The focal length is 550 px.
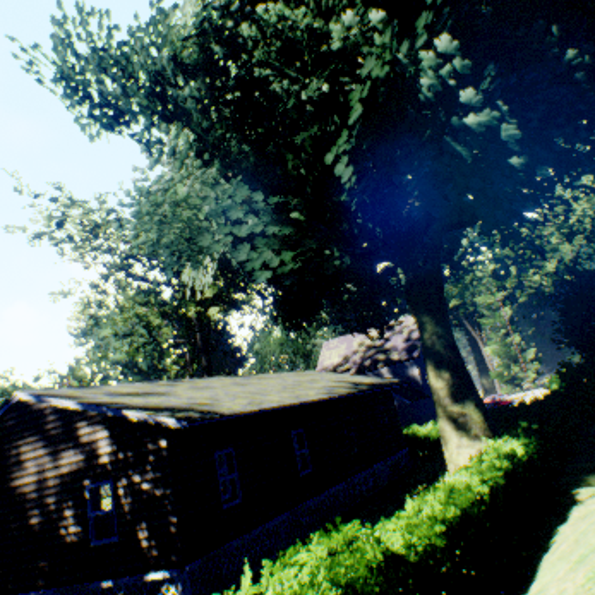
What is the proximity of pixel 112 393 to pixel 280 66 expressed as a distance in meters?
12.2

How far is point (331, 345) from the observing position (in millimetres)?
61077

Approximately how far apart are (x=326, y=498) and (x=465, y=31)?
1804 centimetres

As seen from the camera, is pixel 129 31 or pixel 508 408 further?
pixel 508 408

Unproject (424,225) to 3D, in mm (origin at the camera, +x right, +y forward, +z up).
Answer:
(4030, 17197, 2360)

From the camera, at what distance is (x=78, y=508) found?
17.3 metres

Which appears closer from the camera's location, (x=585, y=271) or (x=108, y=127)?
(x=108, y=127)

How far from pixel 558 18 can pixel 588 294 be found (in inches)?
727

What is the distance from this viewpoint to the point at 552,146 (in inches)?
609

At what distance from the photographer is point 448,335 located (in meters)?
21.6

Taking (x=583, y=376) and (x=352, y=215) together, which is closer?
(x=352, y=215)

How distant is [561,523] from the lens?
46.2ft

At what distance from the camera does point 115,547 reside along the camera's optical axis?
16.5 metres

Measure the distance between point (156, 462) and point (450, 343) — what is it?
1142 centimetres

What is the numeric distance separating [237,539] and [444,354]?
9622 millimetres

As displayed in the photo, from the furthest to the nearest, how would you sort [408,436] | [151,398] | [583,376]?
1. [408,436]
2. [583,376]
3. [151,398]

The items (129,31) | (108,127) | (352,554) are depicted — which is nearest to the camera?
(352,554)

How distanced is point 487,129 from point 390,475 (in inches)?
867

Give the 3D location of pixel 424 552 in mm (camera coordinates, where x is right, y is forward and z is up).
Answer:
(2016, 9431, -3933)

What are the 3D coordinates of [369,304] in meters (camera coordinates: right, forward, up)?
(3.75, 28.87, -0.17)

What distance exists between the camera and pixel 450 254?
3128 cm

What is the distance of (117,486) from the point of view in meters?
16.7

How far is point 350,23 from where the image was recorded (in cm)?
1175
